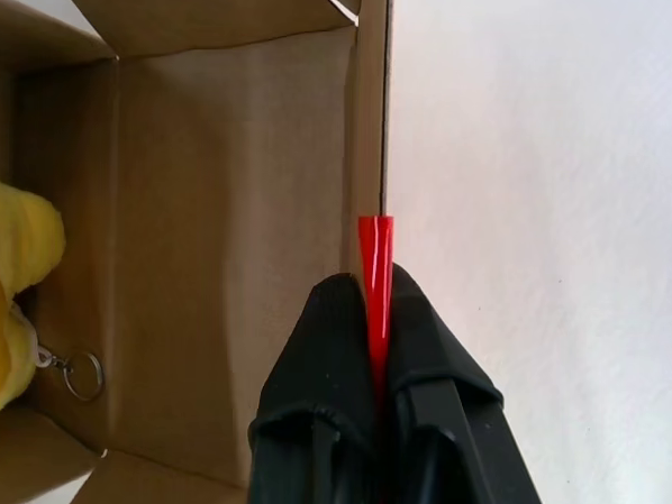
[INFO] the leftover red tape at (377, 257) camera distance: 6 cm
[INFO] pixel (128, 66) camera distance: 20 cm
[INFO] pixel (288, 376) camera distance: 6 cm
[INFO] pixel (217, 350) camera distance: 18 cm
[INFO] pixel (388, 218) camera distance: 6 cm
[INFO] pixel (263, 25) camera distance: 17 cm
